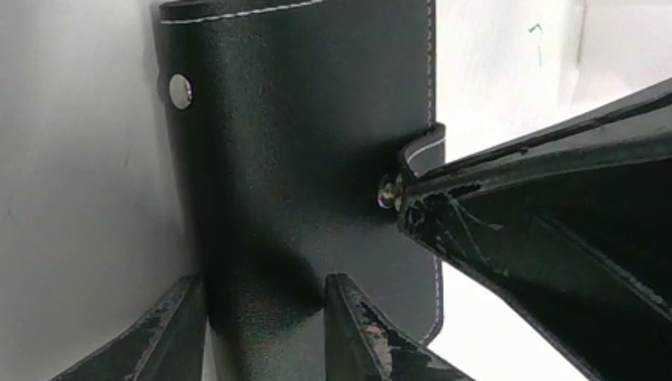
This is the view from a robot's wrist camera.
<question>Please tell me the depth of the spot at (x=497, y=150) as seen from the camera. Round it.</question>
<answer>6 in</answer>
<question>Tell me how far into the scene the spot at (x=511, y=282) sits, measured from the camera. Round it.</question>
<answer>6 in</answer>
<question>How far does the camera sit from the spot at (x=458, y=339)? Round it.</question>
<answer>10 in</answer>
